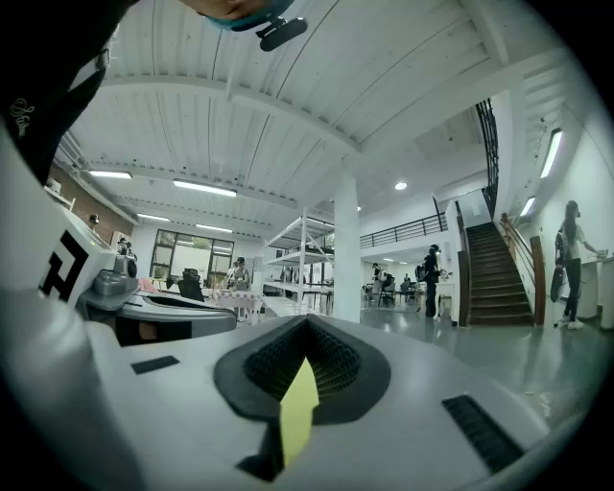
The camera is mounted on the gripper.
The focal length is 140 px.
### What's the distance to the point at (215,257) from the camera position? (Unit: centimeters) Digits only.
469

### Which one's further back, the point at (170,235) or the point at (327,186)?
point at (170,235)

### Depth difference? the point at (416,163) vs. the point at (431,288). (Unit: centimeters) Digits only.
158

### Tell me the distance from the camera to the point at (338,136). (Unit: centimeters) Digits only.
146

